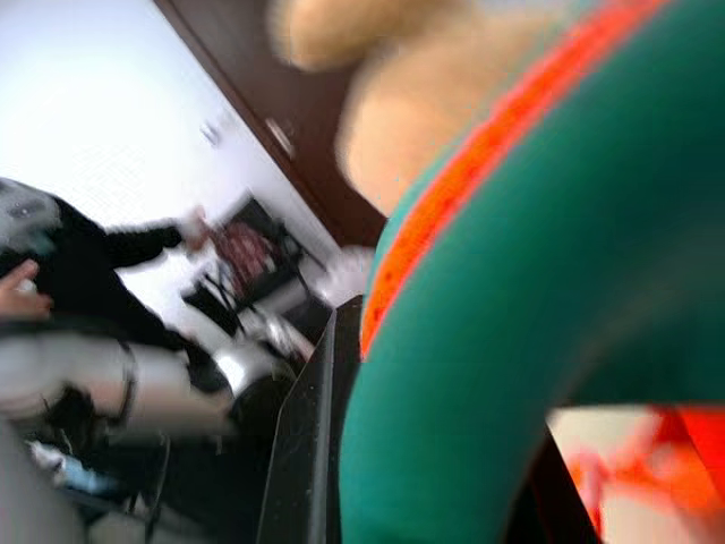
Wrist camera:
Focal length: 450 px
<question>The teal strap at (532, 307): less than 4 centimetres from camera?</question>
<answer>Nope</answer>
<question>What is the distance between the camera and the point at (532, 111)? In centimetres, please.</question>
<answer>6.2 centimetres from the camera.</answer>
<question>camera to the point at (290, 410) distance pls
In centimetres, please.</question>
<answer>That's 7.3 centimetres.</answer>
